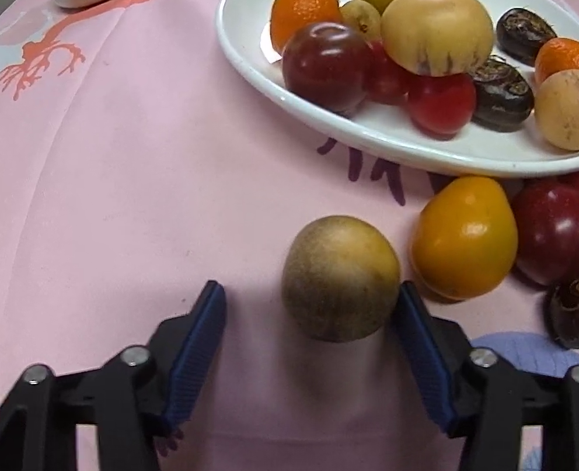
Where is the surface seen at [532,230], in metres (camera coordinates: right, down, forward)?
(0.084, 0.001, 0.105)

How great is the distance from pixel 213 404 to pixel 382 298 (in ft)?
0.218

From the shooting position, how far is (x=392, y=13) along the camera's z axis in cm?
11.0

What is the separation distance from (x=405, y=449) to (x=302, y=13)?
181mm

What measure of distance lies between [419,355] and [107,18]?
1.047 feet

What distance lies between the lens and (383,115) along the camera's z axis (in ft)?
0.502

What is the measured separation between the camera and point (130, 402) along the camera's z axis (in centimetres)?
6.3

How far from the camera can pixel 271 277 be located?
0.430 ft

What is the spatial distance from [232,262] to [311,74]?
0.252 ft

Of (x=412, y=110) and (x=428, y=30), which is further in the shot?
(x=412, y=110)

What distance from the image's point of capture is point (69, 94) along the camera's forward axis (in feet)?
0.603

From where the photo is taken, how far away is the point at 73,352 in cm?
11.7

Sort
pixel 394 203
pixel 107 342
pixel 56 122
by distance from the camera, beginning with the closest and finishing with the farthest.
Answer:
pixel 107 342
pixel 394 203
pixel 56 122

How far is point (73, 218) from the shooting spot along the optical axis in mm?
144

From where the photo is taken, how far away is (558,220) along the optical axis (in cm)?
9.8

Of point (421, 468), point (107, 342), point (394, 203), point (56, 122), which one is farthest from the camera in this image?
point (56, 122)

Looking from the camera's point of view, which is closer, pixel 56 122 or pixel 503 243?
pixel 503 243

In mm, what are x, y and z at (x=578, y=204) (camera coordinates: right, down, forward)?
(103, -8, 98)

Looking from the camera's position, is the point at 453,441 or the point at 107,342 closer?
the point at 453,441

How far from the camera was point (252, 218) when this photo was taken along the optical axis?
14.2cm

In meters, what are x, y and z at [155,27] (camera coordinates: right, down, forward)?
(-0.099, -0.145, 0.213)

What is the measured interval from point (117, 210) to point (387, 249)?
0.371ft

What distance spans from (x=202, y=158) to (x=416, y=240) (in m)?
0.099
